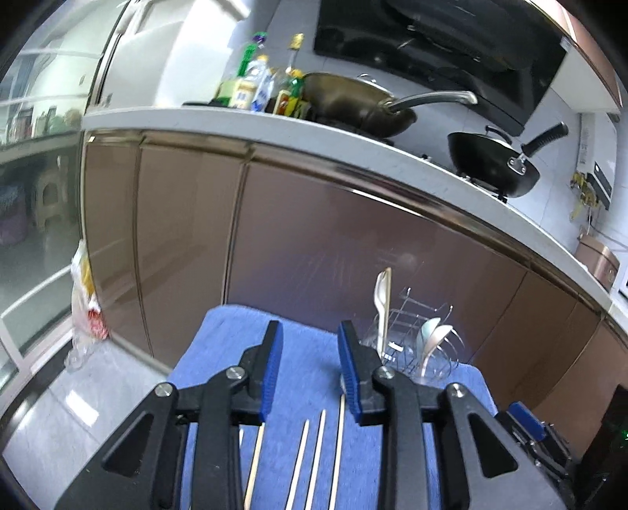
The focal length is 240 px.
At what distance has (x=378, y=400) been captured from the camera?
0.068 meters

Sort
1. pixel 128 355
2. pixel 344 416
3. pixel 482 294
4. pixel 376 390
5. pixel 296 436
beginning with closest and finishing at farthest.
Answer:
pixel 376 390, pixel 296 436, pixel 344 416, pixel 482 294, pixel 128 355

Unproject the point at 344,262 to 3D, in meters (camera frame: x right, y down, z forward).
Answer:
(0.054, -0.003, 0.391)

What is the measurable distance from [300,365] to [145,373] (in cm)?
67.5

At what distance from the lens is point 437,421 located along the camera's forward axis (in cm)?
6.2

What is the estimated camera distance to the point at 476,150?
462 mm

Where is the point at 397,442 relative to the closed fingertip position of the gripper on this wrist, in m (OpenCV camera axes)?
(0.023, 0.011, -0.084)

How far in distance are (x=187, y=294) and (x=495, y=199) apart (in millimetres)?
620

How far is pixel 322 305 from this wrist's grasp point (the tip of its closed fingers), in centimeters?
30.3

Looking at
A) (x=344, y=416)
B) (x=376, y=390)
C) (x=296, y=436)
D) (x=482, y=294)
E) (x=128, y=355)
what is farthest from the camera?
(x=128, y=355)

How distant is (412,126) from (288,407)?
0.934 meters

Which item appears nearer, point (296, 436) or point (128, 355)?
point (296, 436)

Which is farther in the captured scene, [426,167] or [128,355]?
[128,355]

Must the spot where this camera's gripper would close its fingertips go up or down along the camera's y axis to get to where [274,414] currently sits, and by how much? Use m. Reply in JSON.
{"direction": "down", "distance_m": 0.162}

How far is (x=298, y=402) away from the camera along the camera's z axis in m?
0.295

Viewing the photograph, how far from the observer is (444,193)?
31.0 centimetres

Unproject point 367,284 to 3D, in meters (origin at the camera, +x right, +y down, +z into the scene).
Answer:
(0.097, 0.035, 0.400)

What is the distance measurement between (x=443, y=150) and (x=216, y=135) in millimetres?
811

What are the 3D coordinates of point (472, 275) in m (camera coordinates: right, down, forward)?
(0.290, 0.021, 0.361)

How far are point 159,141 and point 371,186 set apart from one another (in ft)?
1.299

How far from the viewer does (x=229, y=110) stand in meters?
0.308

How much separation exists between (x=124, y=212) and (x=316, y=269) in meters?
0.457

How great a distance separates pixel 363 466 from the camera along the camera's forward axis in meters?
0.219

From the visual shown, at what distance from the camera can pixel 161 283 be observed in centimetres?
47.9

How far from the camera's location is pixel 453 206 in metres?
0.320

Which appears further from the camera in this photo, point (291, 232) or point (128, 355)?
point (128, 355)

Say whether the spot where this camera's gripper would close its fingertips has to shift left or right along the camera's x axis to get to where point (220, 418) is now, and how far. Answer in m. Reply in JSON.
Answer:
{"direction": "left", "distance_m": 0.025}
